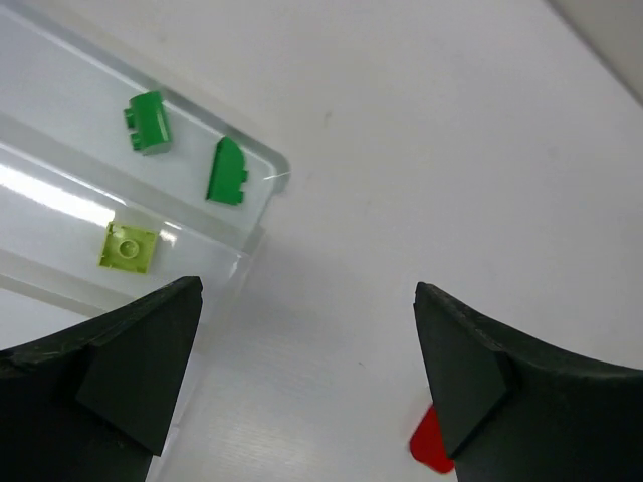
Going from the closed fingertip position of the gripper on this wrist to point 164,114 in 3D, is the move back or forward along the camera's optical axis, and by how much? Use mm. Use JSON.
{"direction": "forward", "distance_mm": 104}

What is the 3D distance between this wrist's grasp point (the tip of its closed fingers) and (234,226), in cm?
18.5

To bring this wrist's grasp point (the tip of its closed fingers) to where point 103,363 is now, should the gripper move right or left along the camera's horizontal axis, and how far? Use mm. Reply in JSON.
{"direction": "left", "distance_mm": 41}

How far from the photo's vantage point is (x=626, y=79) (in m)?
0.52

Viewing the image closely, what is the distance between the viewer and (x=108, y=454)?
0.09 meters

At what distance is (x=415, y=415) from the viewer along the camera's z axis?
41.1 cm

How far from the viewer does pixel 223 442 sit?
330mm

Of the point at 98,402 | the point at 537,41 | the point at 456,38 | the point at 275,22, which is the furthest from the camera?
the point at 537,41

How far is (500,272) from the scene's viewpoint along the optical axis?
44.9 cm

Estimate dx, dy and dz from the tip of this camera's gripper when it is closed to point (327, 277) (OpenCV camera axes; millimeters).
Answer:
(11, 13, 211)

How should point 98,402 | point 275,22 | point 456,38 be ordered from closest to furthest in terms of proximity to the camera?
point 98,402 → point 275,22 → point 456,38

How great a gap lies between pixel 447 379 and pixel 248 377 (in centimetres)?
25.8

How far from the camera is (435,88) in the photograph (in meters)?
0.40

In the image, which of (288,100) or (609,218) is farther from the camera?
(609,218)

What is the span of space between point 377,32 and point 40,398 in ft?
1.27

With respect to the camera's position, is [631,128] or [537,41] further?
[631,128]

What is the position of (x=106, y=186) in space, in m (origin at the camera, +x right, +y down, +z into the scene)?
(-0.153, -0.042, 0.280)

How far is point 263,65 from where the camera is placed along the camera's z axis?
0.33m

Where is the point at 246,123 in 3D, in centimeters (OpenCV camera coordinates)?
(-6.1, -9.9, 32.2)

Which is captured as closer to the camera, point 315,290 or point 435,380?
point 435,380

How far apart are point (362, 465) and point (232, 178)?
0.30 metres

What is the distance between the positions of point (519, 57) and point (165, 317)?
483mm

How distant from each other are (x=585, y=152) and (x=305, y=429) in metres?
0.47

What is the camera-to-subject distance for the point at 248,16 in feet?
1.04

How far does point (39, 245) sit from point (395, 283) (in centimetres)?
29.5

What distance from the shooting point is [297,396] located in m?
0.35

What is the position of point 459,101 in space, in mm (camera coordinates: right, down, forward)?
(144, -149, 410)
